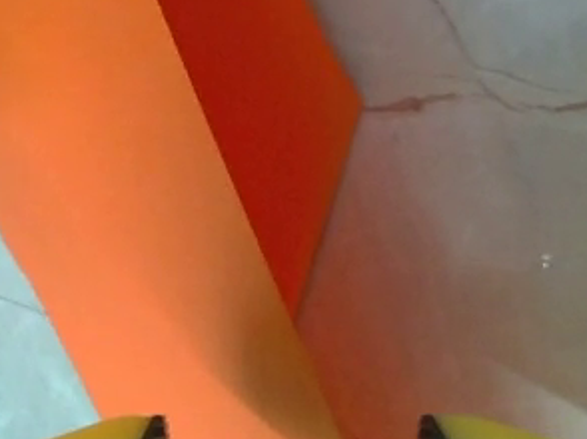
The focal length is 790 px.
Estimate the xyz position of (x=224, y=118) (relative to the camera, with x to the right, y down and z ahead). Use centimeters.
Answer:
(-0.9, -1.3, 9.9)

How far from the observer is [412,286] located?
0.108 m

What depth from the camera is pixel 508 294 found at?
0.326 ft

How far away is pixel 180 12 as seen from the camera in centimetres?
9.4

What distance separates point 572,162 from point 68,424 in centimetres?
14.9

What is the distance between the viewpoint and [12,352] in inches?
7.81

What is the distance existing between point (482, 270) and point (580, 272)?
0.49 inches

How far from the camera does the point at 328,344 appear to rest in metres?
0.124

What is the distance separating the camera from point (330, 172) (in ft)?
0.332

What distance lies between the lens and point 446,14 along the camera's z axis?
0.088 m

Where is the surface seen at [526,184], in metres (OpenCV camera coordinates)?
(0.027, -0.004, 0.091)

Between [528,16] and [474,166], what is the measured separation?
2.0 centimetres

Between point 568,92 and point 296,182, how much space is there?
0.037 meters

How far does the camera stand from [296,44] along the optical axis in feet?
0.322

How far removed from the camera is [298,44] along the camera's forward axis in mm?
98

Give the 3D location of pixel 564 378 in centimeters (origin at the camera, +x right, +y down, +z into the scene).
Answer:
(3.4, 2.0, 9.9)

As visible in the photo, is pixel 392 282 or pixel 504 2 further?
pixel 392 282

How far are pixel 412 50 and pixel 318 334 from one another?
0.050m

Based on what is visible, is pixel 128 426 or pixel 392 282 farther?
pixel 392 282
